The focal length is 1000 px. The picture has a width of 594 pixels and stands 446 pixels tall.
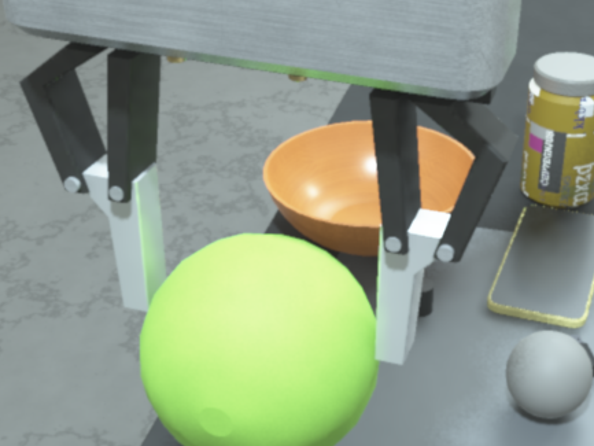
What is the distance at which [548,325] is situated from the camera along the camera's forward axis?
72.8cm

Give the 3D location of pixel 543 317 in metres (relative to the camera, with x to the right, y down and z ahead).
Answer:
(0.183, 0.071, 0.728)

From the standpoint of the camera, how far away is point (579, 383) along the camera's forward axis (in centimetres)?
61.5

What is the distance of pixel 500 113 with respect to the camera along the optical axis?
1.035 metres

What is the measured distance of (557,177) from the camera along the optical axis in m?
0.848

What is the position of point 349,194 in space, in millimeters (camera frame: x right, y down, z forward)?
(46, -26, 888)

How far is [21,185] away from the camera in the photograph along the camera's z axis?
2428 mm

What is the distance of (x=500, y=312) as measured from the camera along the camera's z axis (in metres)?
0.741

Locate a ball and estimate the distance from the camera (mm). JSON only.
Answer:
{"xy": [549, 373], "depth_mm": 613}

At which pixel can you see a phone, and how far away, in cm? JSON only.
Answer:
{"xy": [550, 266], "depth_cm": 77.9}

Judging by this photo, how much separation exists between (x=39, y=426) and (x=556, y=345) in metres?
1.284

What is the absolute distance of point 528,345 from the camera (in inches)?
24.77

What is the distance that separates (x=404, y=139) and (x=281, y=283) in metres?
0.058

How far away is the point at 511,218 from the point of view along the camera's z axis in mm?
858
